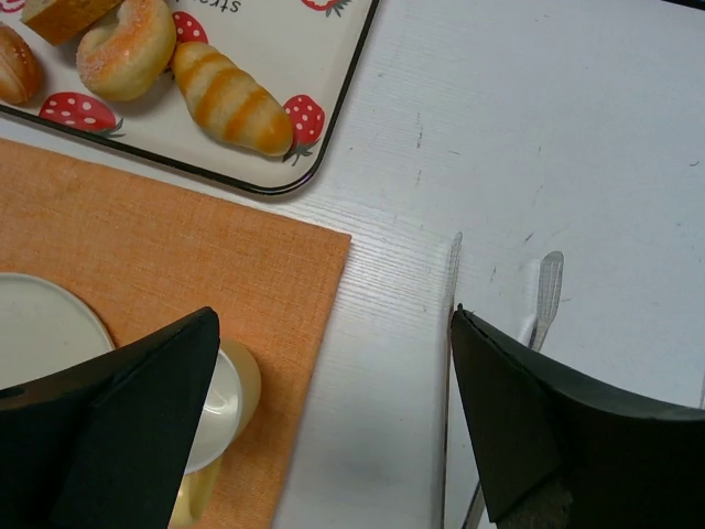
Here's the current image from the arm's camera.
> Gust hitting the plate @ [52, 333] on its outward-facing side: would it move right or left in the photo?
right
> If the photo were flipped vertically, which side would the plate @ [52, 333] be on, right or left?
left
